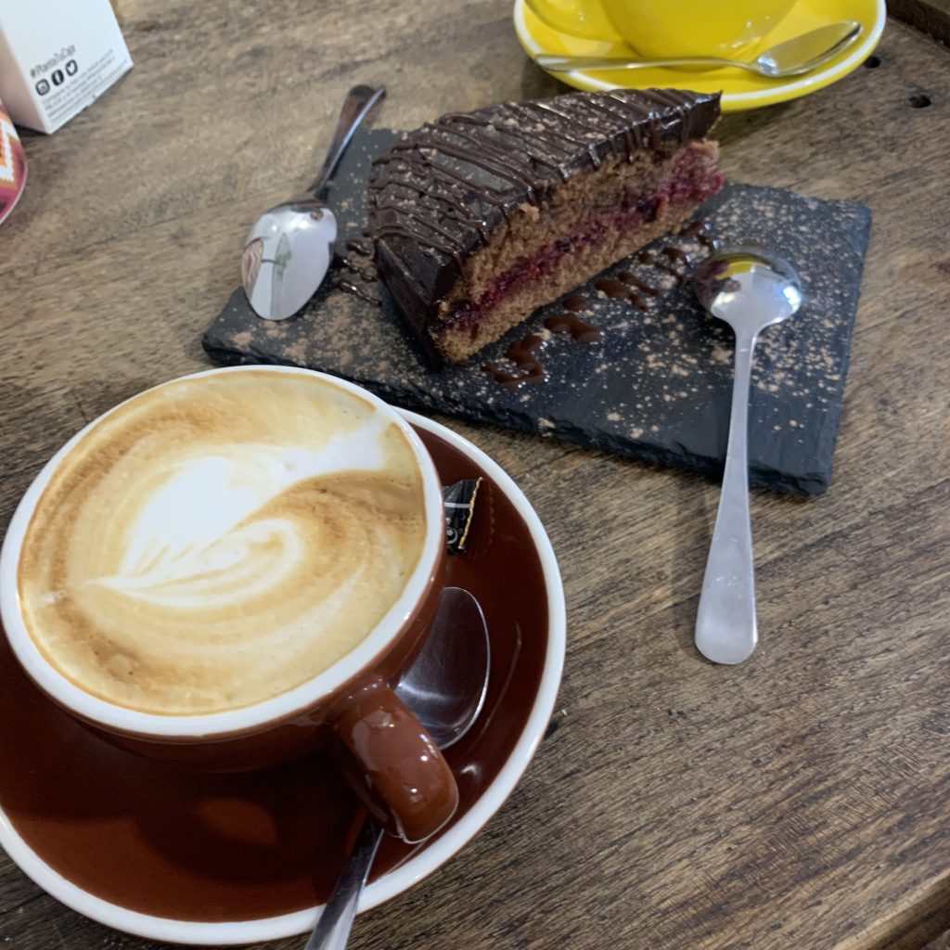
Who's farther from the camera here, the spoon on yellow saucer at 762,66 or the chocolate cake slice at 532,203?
The spoon on yellow saucer
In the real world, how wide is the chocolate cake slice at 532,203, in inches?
~2.6 in
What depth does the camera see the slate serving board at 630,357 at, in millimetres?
~417 mm
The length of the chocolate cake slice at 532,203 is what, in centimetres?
~12.2 cm
